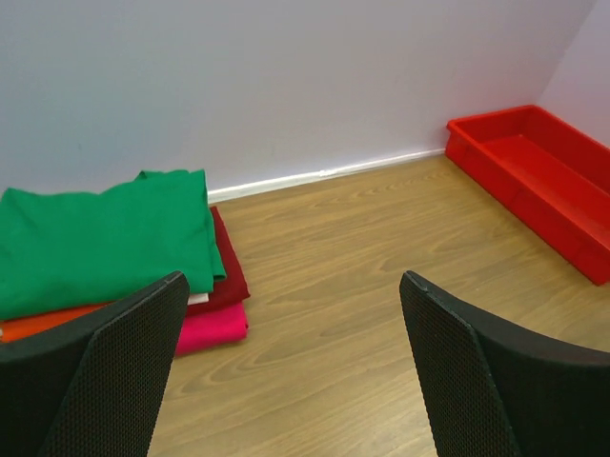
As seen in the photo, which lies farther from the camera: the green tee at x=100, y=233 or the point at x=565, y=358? green tee at x=100, y=233
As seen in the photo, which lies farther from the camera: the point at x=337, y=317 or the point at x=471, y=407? point at x=337, y=317
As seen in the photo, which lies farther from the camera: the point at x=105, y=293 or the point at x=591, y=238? point at x=591, y=238
